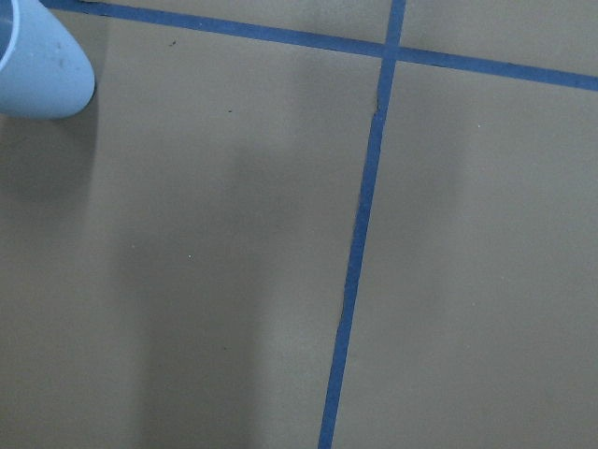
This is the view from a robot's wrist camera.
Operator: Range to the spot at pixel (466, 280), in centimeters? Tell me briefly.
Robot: The spot at pixel (466, 280) sits 32.2 centimeters from the camera.
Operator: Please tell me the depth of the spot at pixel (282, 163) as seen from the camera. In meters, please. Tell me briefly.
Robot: The depth of the spot at pixel (282, 163) is 0.321 meters.
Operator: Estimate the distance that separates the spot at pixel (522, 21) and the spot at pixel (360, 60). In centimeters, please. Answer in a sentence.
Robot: The estimated distance from the spot at pixel (360, 60) to the spot at pixel (522, 21) is 12.1 centimeters.
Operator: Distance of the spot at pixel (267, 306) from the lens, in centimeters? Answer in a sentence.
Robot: Along the camera's viewing axis, the spot at pixel (267, 306) is 32.6 centimeters out.
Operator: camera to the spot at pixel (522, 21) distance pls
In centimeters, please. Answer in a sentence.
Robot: The spot at pixel (522, 21) is at a depth of 31.3 centimeters.
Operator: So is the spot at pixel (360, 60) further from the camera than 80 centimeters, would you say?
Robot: no
